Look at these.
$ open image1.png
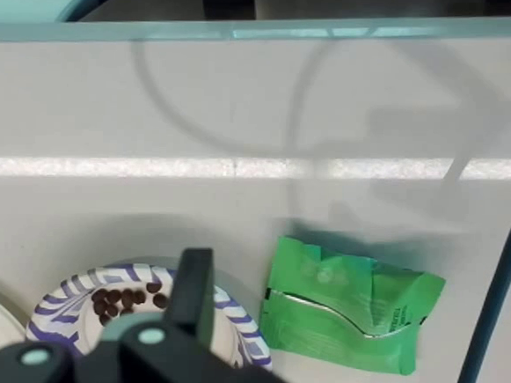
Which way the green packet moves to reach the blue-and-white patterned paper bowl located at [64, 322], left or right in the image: left.
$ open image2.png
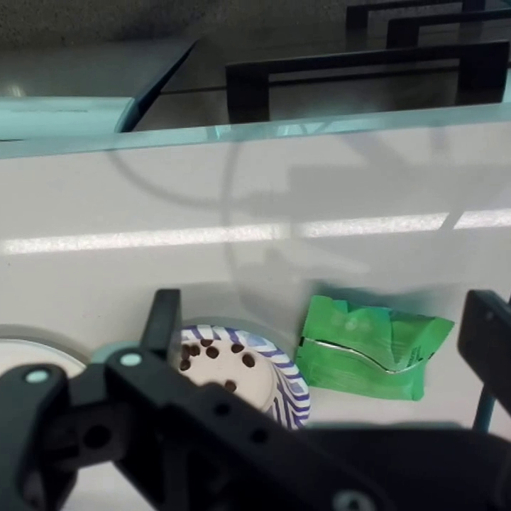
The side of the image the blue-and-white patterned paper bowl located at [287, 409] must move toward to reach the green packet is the right.
